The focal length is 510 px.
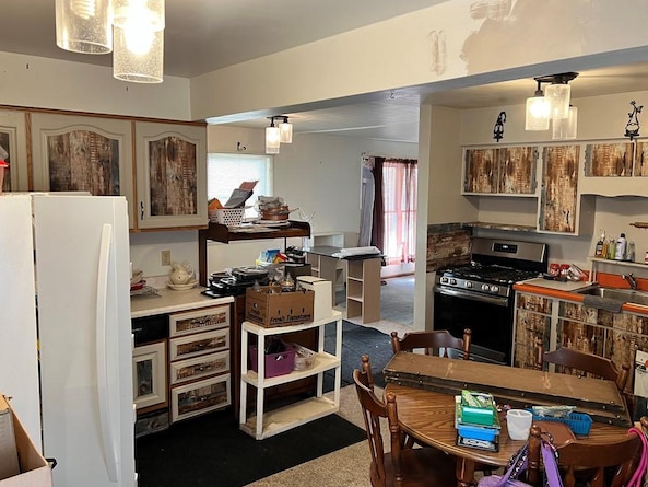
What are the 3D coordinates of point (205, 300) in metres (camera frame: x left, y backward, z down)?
(0.80, -3.48, 0.38)

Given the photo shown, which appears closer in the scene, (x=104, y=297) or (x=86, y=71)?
(x=104, y=297)

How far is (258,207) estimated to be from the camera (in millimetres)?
4032

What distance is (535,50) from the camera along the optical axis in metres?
1.78

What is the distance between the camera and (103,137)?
10.9ft

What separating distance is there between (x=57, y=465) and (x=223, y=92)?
232 cm

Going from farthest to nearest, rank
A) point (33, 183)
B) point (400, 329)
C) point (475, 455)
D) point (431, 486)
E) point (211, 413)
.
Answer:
point (400, 329) → point (211, 413) → point (33, 183) → point (431, 486) → point (475, 455)

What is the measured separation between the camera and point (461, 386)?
7.48 feet

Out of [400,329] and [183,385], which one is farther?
[400,329]

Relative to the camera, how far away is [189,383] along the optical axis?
135 inches

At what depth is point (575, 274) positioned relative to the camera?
14.1 ft

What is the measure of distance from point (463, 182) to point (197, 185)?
256 cm

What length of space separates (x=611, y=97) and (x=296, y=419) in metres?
3.34

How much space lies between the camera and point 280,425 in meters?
3.46

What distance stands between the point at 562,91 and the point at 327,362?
2.27 meters

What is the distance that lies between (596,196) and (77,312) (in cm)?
397

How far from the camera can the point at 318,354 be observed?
3814mm

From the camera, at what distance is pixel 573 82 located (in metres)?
3.44

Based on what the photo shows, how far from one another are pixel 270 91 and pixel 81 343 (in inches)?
66.1

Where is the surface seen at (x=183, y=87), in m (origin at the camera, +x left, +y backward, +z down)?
(1.02, -3.73, -1.14)

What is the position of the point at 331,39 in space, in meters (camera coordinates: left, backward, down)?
(-0.04, -2.54, -1.01)

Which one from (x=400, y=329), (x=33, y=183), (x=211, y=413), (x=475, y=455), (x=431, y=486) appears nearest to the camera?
(x=475, y=455)

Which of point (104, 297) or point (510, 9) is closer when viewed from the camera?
point (510, 9)
